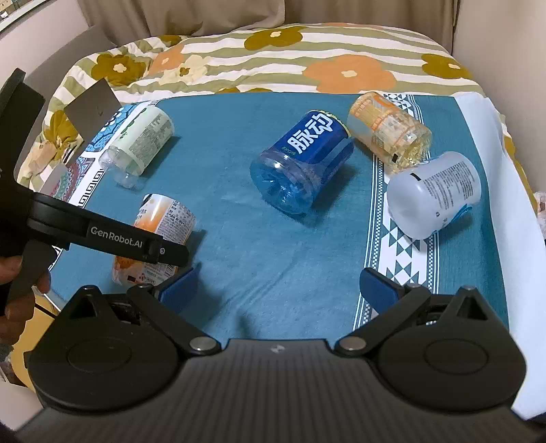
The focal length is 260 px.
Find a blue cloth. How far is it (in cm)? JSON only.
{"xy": [277, 276], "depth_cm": 21.7}
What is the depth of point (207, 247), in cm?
24.3
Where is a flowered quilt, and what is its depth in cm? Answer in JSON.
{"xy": [327, 57], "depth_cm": 75.9}
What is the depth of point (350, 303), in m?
0.192
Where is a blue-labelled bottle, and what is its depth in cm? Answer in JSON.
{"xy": [290, 172], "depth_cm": 20.2}
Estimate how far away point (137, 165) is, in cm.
29.2
